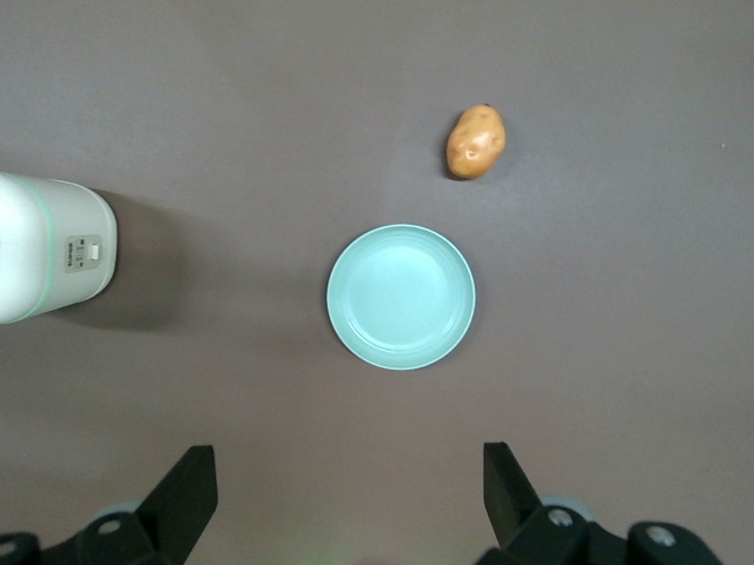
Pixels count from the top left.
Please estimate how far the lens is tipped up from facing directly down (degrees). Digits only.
8
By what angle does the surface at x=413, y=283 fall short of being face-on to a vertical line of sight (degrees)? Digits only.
0
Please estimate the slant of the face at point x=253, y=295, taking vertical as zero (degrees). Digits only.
90
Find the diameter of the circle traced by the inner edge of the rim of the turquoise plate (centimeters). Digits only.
18.4
